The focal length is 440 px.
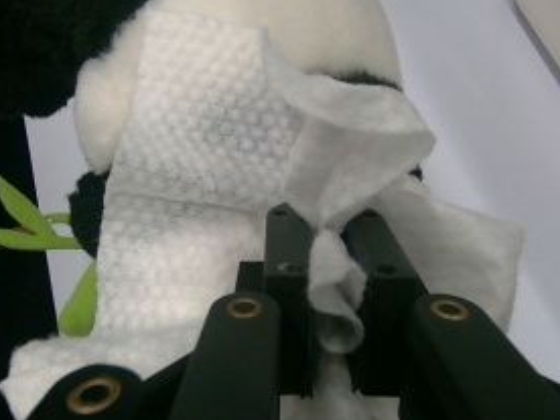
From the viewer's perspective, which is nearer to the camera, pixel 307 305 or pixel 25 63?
pixel 307 305

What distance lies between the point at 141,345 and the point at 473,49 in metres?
0.289

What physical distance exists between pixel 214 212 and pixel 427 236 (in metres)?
0.049

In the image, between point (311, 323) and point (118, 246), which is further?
point (118, 246)

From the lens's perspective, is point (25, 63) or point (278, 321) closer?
point (278, 321)

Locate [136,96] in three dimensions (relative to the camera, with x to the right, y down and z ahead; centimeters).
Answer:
(-3.1, -2.5, 9.5)

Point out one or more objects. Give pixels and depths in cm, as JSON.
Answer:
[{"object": "white wet wipe", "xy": [191, 165], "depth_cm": 9.9}]

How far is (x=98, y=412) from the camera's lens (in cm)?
5.3

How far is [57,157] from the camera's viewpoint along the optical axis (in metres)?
0.254

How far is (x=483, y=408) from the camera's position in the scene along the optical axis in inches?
1.98

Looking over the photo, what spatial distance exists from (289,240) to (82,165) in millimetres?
203

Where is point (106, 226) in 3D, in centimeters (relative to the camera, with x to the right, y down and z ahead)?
(-3.9, 0.4, 9.9)

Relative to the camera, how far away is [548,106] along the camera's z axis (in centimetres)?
27.5

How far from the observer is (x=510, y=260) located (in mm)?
95

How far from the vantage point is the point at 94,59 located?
0.121 meters

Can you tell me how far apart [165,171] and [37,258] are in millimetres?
290

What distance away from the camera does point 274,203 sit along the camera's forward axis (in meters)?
0.106

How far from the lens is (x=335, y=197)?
9.8 cm
